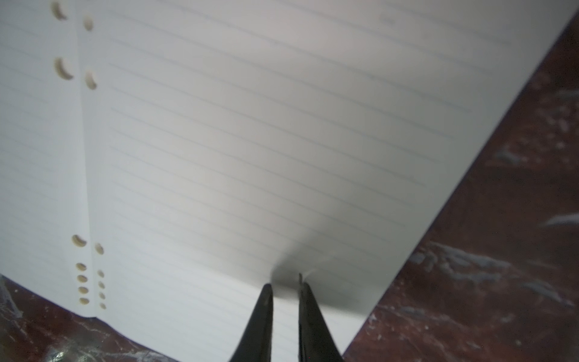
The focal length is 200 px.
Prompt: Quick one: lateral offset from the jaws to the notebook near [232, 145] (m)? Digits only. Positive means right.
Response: -0.022

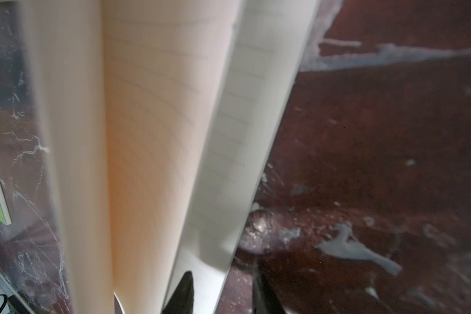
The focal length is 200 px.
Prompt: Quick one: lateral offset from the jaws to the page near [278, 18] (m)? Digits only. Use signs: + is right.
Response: 0.018

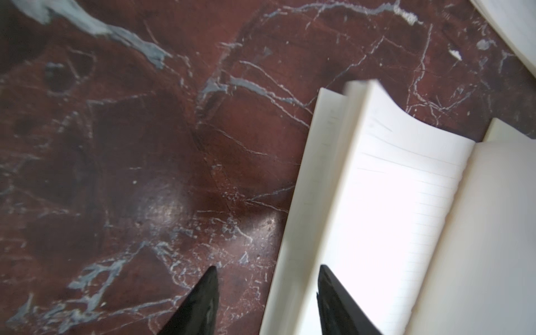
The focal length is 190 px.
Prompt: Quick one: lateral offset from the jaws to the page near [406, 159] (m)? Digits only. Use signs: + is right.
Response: 0.106

